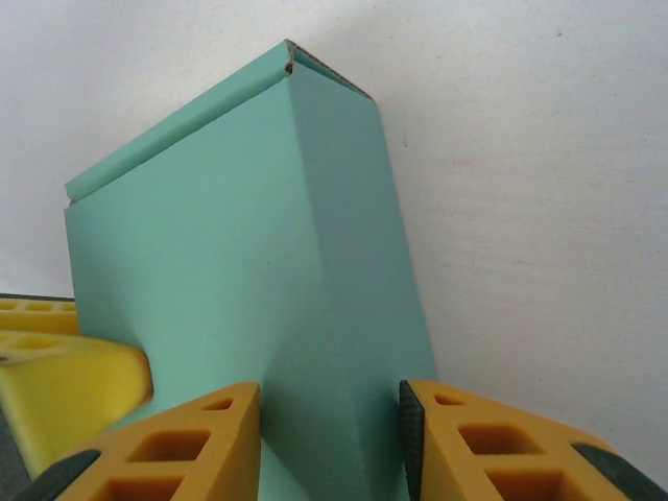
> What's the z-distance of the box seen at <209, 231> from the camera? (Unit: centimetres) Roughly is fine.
9 centimeters
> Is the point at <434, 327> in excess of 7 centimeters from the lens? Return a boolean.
true
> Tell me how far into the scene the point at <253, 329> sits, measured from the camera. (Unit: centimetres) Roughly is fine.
9 centimeters
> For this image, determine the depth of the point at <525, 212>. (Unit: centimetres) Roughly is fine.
10 centimeters
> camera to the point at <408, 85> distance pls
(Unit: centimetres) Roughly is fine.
11 centimeters
